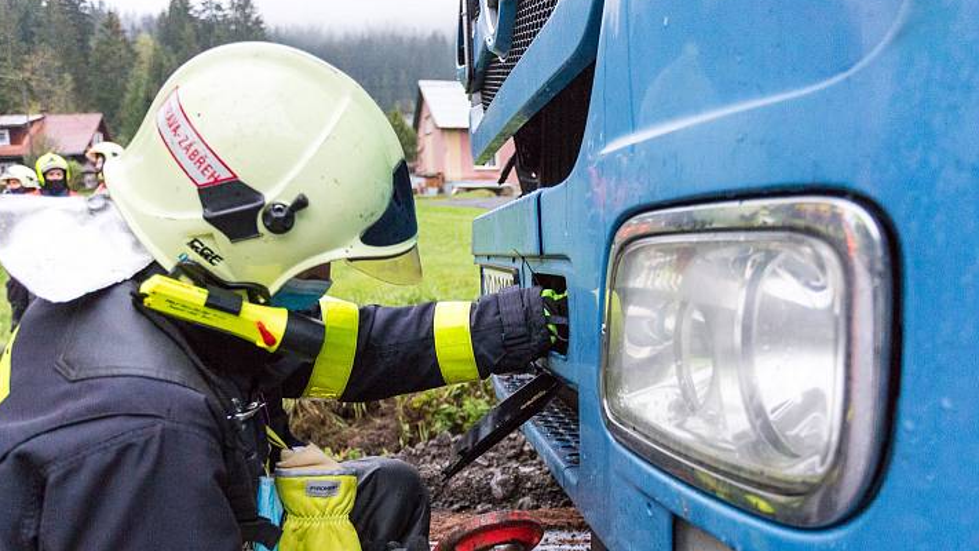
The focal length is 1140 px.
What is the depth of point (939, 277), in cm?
72.5
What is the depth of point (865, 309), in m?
0.753
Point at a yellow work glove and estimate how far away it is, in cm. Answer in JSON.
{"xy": [317, 532], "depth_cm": 127.8}
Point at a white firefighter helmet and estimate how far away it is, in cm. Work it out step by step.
Location: (267, 172)
Endpoints: (132, 142), (413, 203)
Apparent span = √((413 - 132)² + (203 - 142)²) = 288 px
Actual span ≈ 27.6 cm
Distance = focal length × actual span / apparent span = 1140 × 27.6 / 288 = 109.2 cm
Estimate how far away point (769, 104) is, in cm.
80.0
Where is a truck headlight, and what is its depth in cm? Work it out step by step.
Location: (753, 351)
Endpoints: (704, 205), (811, 525)
Apparent span = √((811 - 704)² + (525 - 205)²) = 337 px
Actual span ≈ 24.3 cm
Distance = focal length × actual span / apparent span = 1140 × 24.3 / 337 = 82.2 cm
